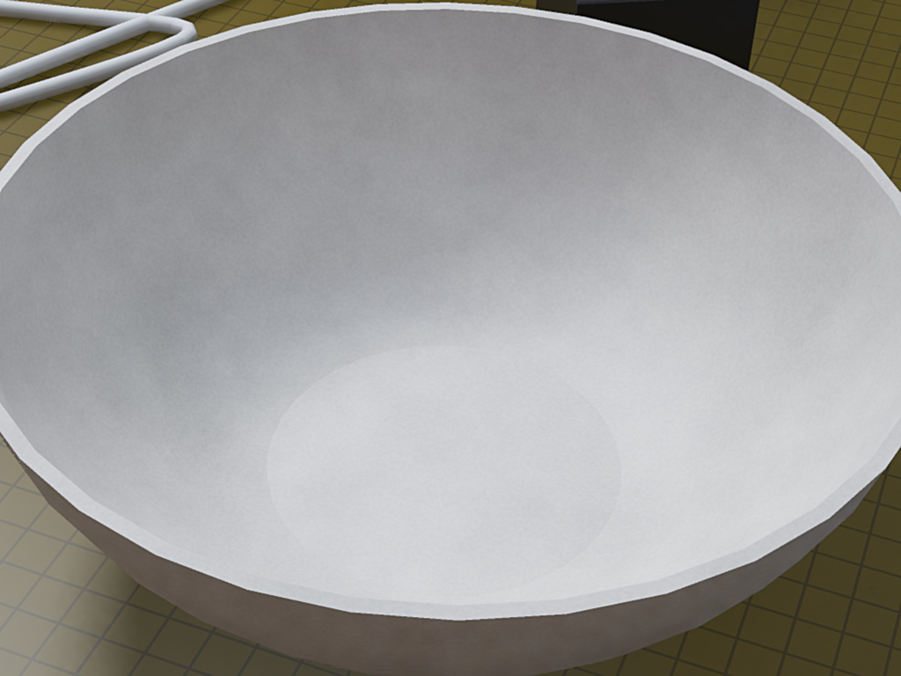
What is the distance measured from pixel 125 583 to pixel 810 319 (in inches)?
6.19

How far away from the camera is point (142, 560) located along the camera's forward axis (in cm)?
27.3

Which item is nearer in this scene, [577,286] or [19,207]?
[19,207]

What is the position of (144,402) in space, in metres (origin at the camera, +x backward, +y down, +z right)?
(-0.363, 0.014, -0.067)

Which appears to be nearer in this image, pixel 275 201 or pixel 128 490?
pixel 128 490

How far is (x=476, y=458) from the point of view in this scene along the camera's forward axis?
0.371 meters

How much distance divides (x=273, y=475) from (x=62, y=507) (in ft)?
0.281

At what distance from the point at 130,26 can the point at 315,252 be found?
0.143m

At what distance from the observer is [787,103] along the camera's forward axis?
373mm

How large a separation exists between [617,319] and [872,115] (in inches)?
5.48

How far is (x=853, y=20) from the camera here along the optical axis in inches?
20.97

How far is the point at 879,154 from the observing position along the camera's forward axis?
1.558 ft

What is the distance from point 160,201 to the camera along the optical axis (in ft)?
1.263

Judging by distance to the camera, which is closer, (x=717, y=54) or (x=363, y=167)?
(x=363, y=167)

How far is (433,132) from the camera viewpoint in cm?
41.2

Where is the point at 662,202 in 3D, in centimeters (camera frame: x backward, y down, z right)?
(-39.9, -3.2, 5.1)

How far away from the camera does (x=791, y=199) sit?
1.231 ft
